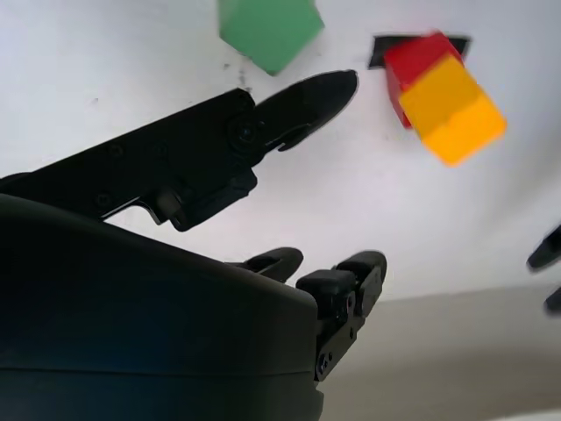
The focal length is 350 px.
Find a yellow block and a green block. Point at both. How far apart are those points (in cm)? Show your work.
Yellow block: at (454, 118), depth: about 22.2 cm
Green block: at (269, 31), depth: about 20.7 cm
Difference in the image plane: about 12.9 cm
Depth difference = 22.2 - 20.7 = 1.5 cm
Total distance = sqrt(difference in the image plane^2 + depth difference^2) = sqrt(12.9^2 + 1.5^2) = 13.0 cm
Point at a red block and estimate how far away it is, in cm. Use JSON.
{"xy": [408, 60], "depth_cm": 26.7}
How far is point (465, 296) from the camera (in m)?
0.84
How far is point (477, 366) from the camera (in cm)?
78.5
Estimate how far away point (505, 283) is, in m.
0.79
